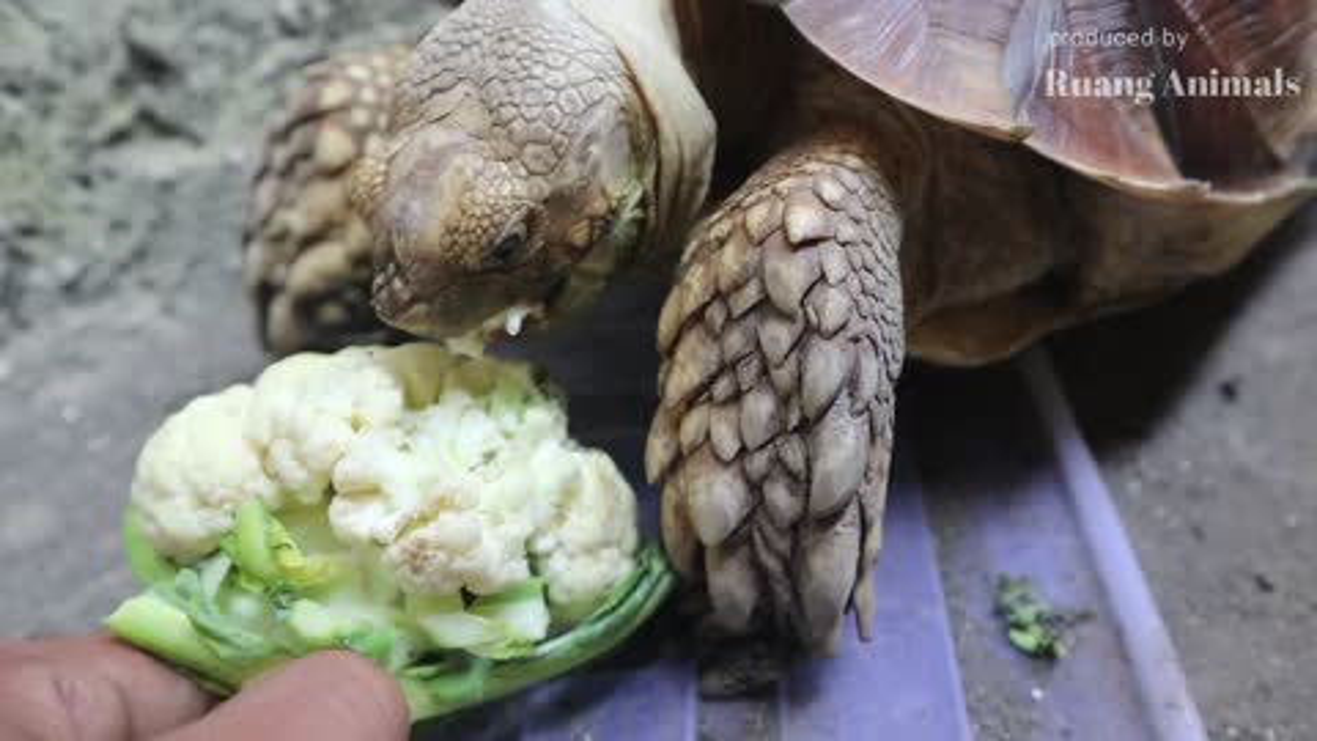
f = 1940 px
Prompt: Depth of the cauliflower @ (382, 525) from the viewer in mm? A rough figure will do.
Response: 391 mm

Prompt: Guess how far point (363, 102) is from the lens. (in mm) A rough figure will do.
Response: 520 mm

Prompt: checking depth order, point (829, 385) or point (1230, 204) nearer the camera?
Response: point (829, 385)

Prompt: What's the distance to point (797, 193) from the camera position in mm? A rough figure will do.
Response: 421 mm

